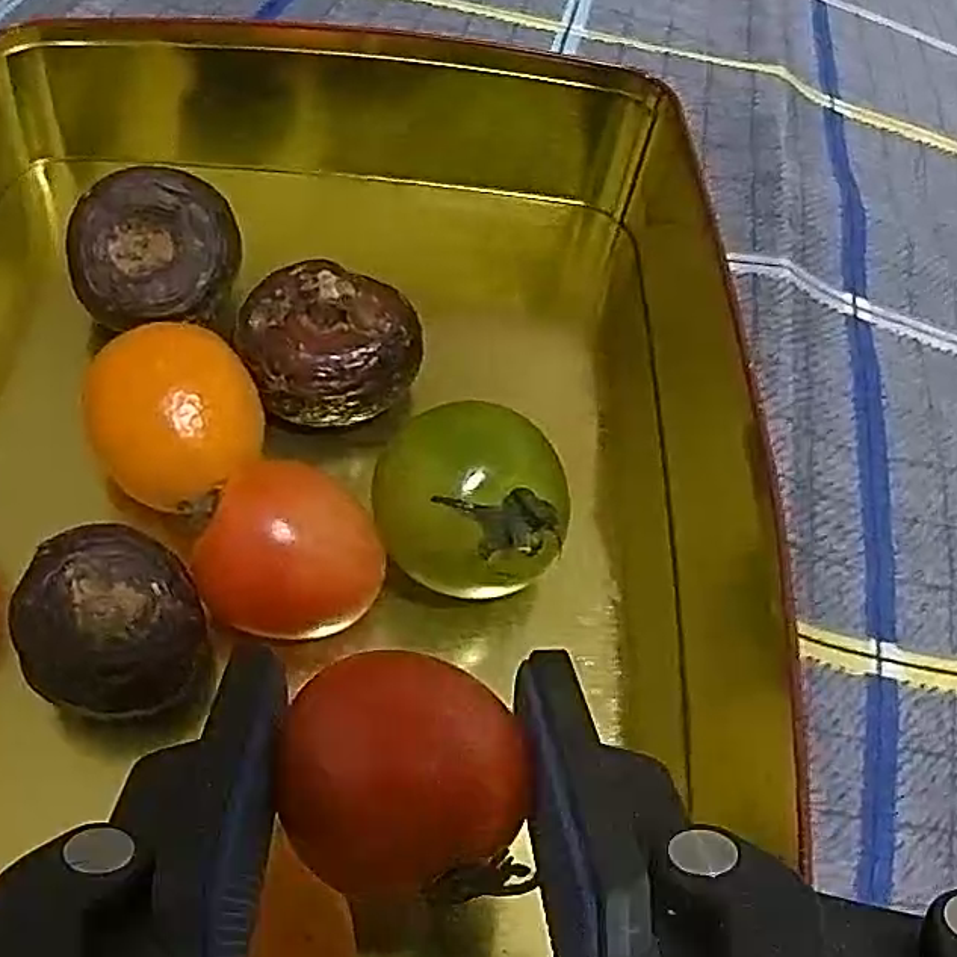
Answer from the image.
Q1. relative to the green tomato @ x=470, y=490, is the red tomato @ x=286, y=558 left or right in the picture?
A: right
B: left
A1. B

Q2. if the fingers only open to 20 mm, is the green tomato @ x=470, y=490 too wide for them?
A: Yes
B: No
A2. A

